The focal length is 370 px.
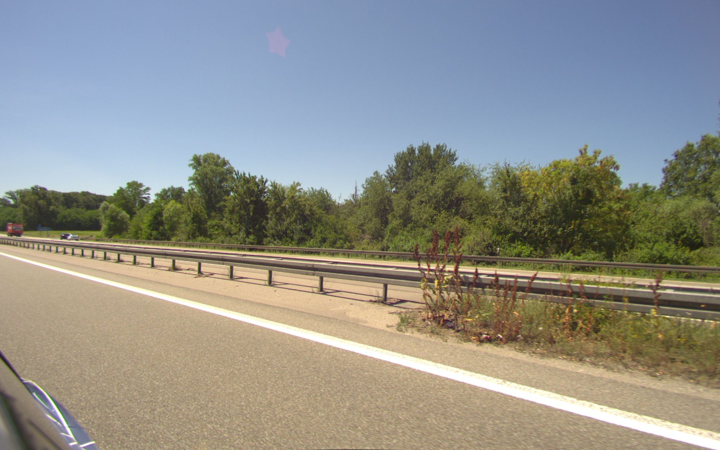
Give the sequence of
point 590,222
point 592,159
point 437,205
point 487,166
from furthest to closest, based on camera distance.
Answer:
point 437,205
point 487,166
point 590,222
point 592,159

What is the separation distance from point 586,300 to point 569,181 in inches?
930

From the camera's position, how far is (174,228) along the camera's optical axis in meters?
73.8

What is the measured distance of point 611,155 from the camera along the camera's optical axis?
2554cm

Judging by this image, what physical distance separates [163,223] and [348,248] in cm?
4786

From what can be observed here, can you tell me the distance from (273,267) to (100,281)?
550 centimetres

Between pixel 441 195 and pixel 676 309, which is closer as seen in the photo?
pixel 676 309

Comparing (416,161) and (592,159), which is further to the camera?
(416,161)

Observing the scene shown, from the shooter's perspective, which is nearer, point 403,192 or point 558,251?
point 558,251

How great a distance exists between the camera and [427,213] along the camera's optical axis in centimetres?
5431

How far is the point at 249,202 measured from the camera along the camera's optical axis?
47921 millimetres

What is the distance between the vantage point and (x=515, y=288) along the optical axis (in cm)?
584

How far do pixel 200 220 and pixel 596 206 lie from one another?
54.9 metres

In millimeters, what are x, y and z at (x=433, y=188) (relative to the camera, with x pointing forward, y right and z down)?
(57195, 12044, -5322)

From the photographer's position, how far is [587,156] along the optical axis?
85.2 feet

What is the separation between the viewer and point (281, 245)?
1748 inches

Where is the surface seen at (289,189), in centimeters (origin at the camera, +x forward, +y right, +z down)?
(4782, -828, -426)

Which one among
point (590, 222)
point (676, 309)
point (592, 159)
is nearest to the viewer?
point (676, 309)

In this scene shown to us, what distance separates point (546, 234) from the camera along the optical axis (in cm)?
2633

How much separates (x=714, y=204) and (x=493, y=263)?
33.6 m

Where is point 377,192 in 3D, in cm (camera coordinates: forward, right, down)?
(6277, 382, -507)

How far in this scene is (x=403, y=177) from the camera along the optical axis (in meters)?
64.4

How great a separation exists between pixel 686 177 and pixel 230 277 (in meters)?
63.3
